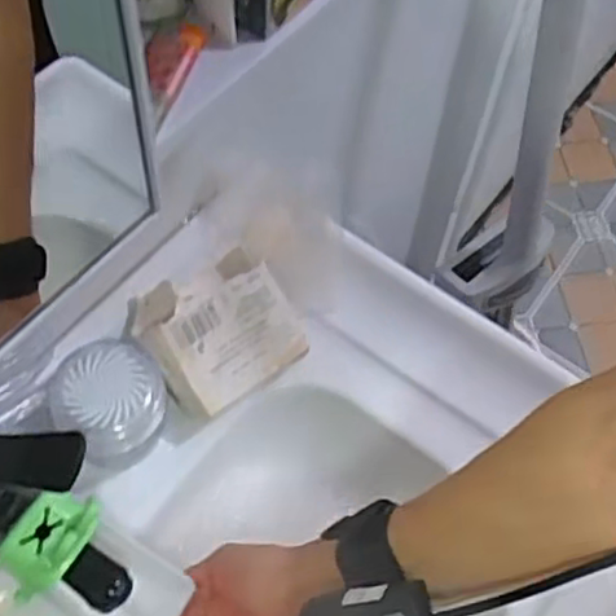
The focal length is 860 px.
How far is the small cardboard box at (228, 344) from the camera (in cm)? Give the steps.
Edges: (159, 370), (281, 288)
Physical size: about 10.0 cm
Size in pixels = sqrt((281 - 159)^2 + (370 - 288)^2) = 147 px
Distance = focal length * physical size / size in pixels = 860 * 10.0 / 147 = 58.5 cm
